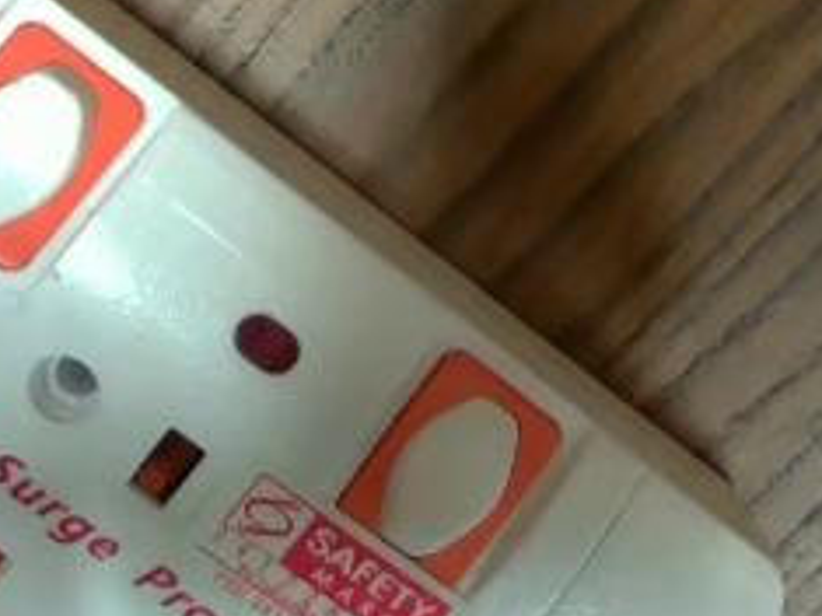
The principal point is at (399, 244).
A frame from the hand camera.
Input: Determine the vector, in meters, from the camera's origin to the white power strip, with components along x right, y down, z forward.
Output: -0.019, 0.024, 0.118
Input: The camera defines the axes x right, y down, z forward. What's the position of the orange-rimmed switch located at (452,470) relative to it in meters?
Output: 0.006, 0.024, 0.118
